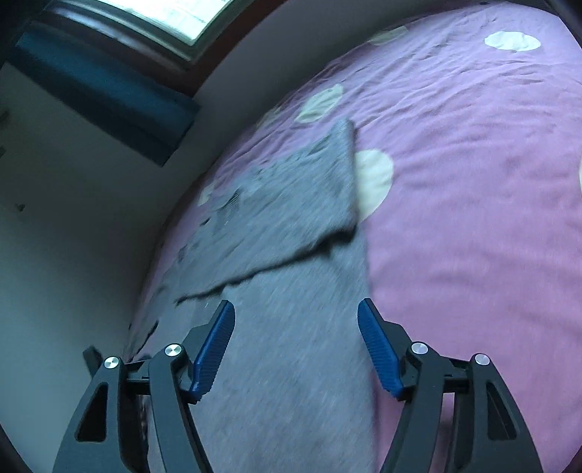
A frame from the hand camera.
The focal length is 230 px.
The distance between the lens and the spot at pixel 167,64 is 0.516 m.
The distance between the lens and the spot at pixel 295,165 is 0.299 m.
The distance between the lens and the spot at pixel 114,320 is 0.757 m.
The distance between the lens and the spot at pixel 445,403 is 0.069 m.
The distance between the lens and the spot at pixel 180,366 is 0.067 m.
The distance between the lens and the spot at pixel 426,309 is 0.107 m.
